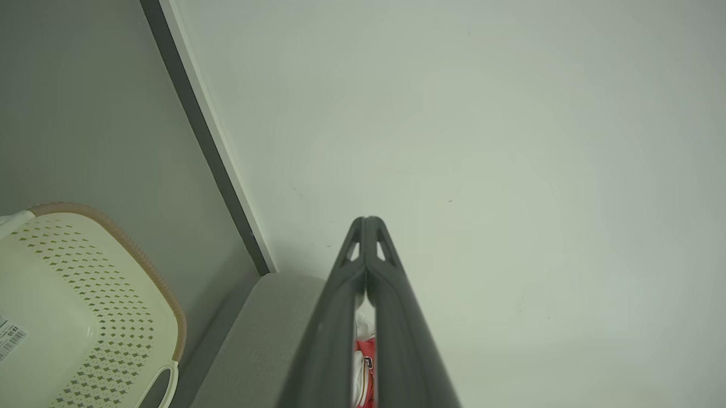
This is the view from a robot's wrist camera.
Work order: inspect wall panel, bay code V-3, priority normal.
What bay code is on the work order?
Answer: The bay code on the work order is V-3.
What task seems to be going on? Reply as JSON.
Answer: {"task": "unclear", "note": "the gripper is closed near a red and white item"}
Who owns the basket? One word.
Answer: Unknown
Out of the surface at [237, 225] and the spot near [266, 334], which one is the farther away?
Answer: The surface at [237, 225]
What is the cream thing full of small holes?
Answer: It is a plastic basket, like one used for laundry.
